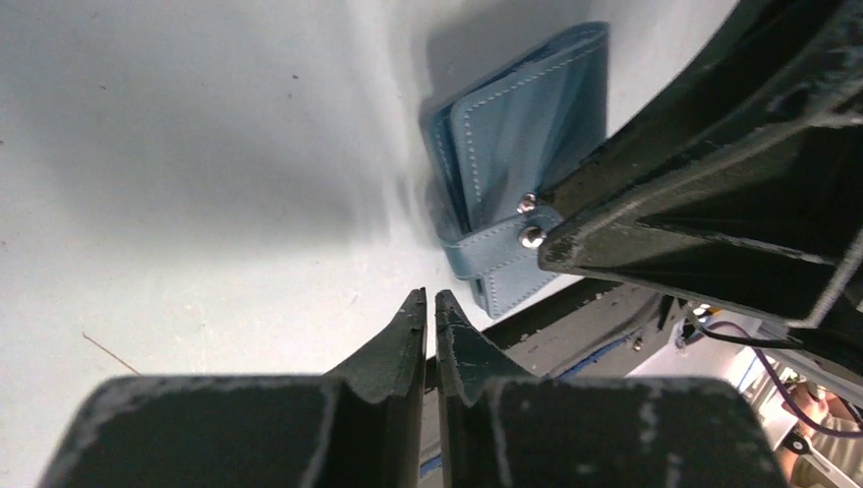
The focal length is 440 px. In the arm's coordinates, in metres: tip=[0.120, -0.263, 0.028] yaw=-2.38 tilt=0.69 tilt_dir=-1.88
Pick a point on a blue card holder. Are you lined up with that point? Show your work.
Blue card holder: pixel (531, 114)
Where the gripper would land if lowered vertically: (394, 269)
Error right in the image ≈ 0.055 m
Error up in the image ≈ 0.052 m
Image right, in the arm's axes = (cos(yaw), sin(yaw)) = (cos(-2.38), sin(-2.38)) = (-0.724, -0.690)
Image up, in the arm's axes = (-sin(yaw), cos(yaw)) = (0.690, -0.724)
Move = error right × image right + error up × image up = 0.055 × (-0.724, -0.690) + 0.052 × (0.690, -0.724) = (-0.004, -0.076) m
Goal = tip + move = (0.120, -0.263) + (-0.004, -0.076) = (0.116, -0.339) m
Distance to move = √((-0.004)² + (-0.076)²) = 0.076 m
Lined up (within 0.02 m)? 0.076 ≥ 0.02, so no
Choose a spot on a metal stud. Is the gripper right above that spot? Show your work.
Metal stud: pixel (525, 238)
Where the gripper would land if lowered vertically: (394, 269)
Error right in the image ≈ 0.045 m
Error up in the image ≈ 0.008 m
Image right, in the arm's axes = (cos(yaw), sin(yaw)) = (cos(-2.38), sin(-2.38)) = (-0.724, -0.690)
Image up, in the arm's axes = (-sin(yaw), cos(yaw)) = (0.690, -0.724)
Move = error right × image right + error up × image up = 0.045 × (-0.724, -0.690) + 0.008 × (0.690, -0.724) = (-0.027, -0.037) m
Goal = tip + move = (0.120, -0.263) + (-0.027, -0.037) = (0.093, -0.300) m
Distance to move = √((-0.027)² + (-0.037)²) = 0.046 m
Lined up (within 0.02 m)? 0.046 ≥ 0.02, so no
